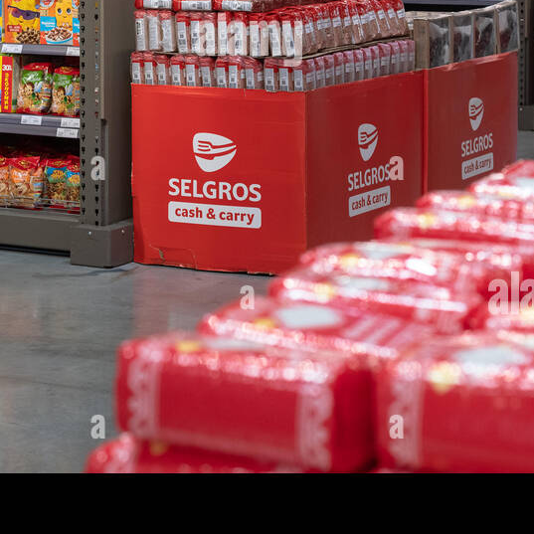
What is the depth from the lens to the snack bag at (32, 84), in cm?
642.6
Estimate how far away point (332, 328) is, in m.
1.54
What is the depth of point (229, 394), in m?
1.41
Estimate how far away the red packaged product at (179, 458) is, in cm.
145.1
